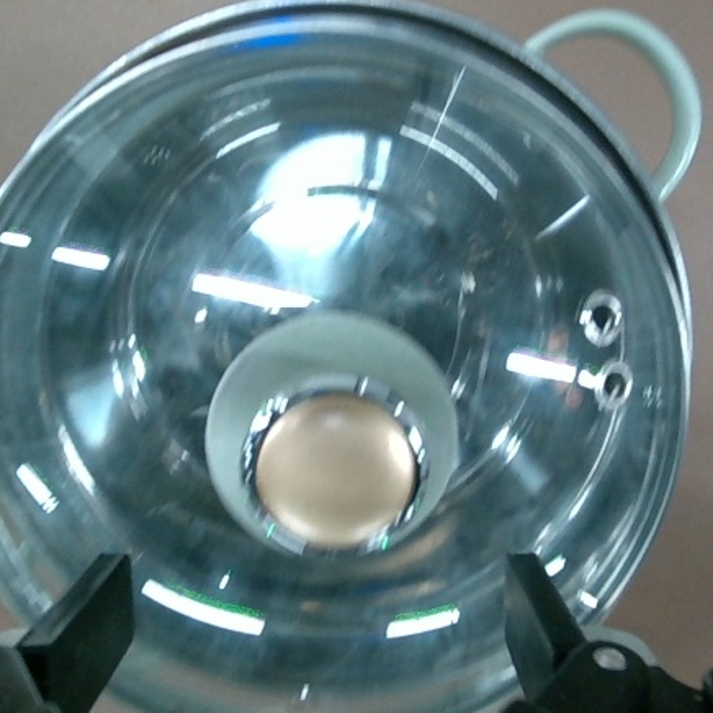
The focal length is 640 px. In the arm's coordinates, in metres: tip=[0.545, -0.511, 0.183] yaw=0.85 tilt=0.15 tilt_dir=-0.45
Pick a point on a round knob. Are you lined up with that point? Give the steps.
Round knob: at (332, 470)
Spot straight below the gripper: (326, 358)
Error right in the image ~ 0.004 m
Error up in the image ~ 0.030 m (measured parallel to the ground, though from here the point appears below the landing spot)
Image right, in the arm's axes = (cos(yaw), sin(yaw)) = (cos(0.85), sin(0.85)) = (0.660, 0.751)
Image up, in the arm's axes = (-sin(yaw), cos(yaw)) = (-0.751, 0.660)
Move = error right * image right + error up * image up = 0.004 * (0.660, 0.751) + 0.030 * (-0.751, 0.660) = (-0.020, 0.023) m
New position = tip + move = (0.545, -0.511) + (-0.020, 0.023) = (0.525, -0.488) m
Distance to move = sqrt((-0.020)**2 + 0.023**2) = 0.030 m
Lined up (within 0.02 m)? 0.030 >= 0.02, so no
